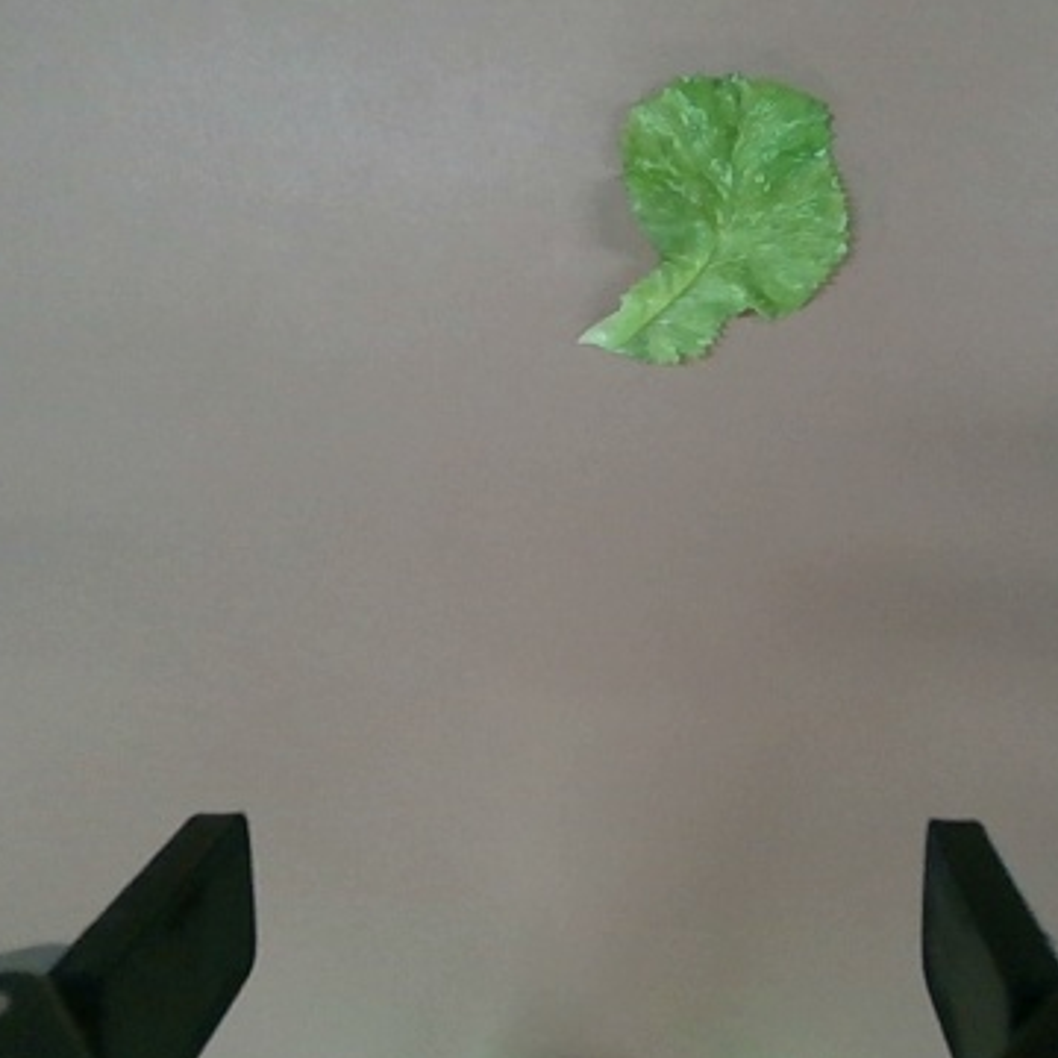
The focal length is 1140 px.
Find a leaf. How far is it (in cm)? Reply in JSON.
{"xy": [739, 192], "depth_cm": 58.6}
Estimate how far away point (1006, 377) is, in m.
0.604
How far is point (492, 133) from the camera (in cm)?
59.6
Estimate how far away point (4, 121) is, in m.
0.610
